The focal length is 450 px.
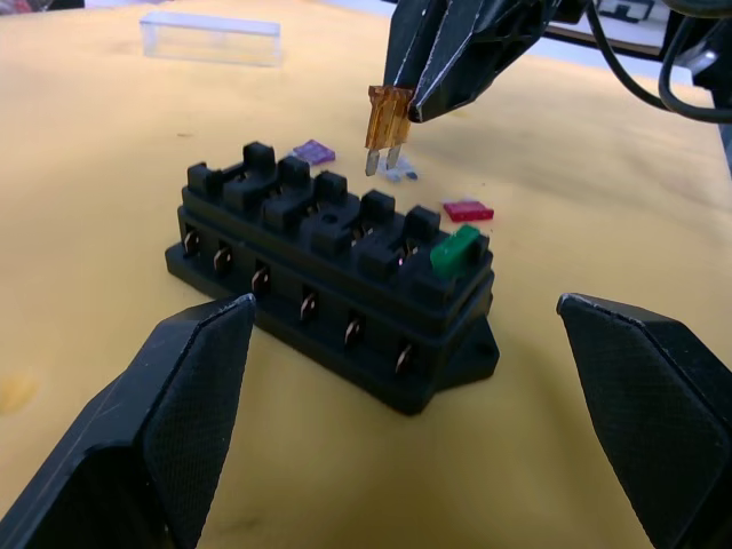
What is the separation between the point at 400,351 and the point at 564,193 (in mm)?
149

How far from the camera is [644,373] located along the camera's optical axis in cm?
7.1

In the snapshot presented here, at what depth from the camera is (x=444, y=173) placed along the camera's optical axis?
221 mm

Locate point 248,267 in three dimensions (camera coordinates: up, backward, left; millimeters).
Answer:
(0, -132, 34)

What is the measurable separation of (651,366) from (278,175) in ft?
0.38

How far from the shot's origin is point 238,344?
9.7 centimetres

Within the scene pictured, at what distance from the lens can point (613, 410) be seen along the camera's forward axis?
82 mm

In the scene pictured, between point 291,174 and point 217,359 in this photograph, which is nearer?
point 217,359

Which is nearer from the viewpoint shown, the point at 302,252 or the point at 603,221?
the point at 302,252

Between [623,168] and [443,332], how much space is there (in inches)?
8.05

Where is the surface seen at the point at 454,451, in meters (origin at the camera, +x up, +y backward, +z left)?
(-0.043, -0.103, -0.021)

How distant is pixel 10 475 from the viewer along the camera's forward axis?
85mm

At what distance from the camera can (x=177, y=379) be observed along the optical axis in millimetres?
65

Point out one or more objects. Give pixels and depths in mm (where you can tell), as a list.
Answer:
- pale grey fuse [402, 173]: 216 mm
- orange fuse [387, 118]
- red fuse [467, 212]: 187 mm
- purple fuse [312, 152]: 216 mm
- green fuse [456, 247]: 110 mm

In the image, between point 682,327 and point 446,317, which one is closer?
point 682,327

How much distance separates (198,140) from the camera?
0.719ft

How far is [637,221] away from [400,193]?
0.361 ft

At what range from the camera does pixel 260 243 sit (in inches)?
5.01
